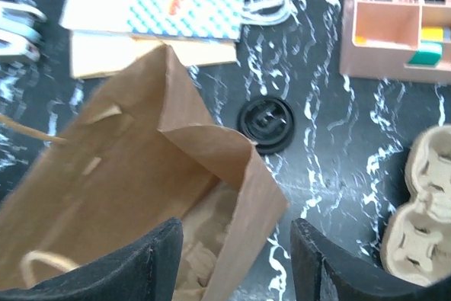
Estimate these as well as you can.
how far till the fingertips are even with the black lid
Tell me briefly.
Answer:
That'd be 0.301m.
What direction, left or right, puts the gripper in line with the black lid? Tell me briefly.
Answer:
Hmm, right.
